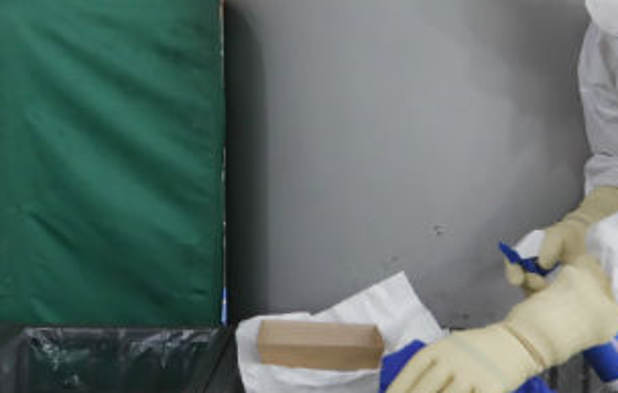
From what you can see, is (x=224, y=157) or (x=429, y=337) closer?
(x=429, y=337)

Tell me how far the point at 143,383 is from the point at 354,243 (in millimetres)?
391

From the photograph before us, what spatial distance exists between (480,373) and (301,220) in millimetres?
684

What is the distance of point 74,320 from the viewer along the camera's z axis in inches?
62.5

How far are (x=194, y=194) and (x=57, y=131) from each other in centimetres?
24

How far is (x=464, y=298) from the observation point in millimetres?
1501

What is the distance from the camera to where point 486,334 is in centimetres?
95

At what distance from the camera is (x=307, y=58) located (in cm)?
152

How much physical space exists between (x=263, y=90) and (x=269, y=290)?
0.33 meters

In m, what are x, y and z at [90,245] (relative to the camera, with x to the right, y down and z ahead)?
(-0.35, 0.08, 1.57)

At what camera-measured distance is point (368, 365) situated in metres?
1.21

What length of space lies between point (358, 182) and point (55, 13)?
0.55m

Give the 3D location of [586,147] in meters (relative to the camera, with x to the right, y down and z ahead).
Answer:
(0.44, -0.08, 1.50)

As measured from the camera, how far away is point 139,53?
1.53 m

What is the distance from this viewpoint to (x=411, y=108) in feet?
4.86

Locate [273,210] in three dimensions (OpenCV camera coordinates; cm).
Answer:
(-6, 2, 159)

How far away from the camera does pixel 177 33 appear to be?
151cm

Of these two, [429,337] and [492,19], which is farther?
[492,19]

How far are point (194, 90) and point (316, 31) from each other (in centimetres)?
21

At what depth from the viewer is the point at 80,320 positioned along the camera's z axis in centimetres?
159
